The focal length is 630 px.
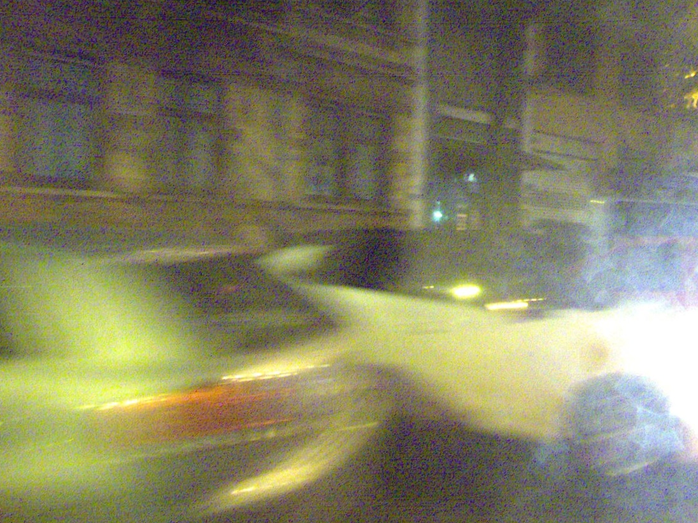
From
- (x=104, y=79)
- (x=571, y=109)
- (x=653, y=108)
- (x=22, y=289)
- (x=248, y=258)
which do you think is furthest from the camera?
(x=653, y=108)

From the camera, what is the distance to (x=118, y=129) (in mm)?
10738

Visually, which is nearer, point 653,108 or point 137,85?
point 137,85

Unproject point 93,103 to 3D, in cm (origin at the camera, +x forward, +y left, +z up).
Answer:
(1073, 408, 248)

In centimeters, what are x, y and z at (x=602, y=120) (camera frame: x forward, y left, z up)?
(1821, -765, 409)

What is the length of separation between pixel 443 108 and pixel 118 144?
25.0 feet

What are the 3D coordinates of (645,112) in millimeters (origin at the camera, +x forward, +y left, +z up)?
(19482, -9658, 4642)

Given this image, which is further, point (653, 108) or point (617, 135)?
point (653, 108)

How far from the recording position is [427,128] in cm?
1444

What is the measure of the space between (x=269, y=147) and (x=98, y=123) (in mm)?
2946

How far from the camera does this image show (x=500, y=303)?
4.02m

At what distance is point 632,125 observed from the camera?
62.9ft

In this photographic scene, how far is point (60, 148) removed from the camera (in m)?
15.3

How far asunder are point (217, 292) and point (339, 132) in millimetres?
11150

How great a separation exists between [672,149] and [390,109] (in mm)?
12141

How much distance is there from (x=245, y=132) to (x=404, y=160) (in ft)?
12.7

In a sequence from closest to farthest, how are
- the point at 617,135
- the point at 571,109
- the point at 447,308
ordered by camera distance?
1. the point at 447,308
2. the point at 571,109
3. the point at 617,135

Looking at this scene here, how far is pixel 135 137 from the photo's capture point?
1091 centimetres

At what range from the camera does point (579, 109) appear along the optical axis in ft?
57.8

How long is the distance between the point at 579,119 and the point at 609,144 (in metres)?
1.66

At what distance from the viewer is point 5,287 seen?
2.21m

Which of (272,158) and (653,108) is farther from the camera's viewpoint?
(653,108)

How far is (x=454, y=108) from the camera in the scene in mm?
15279
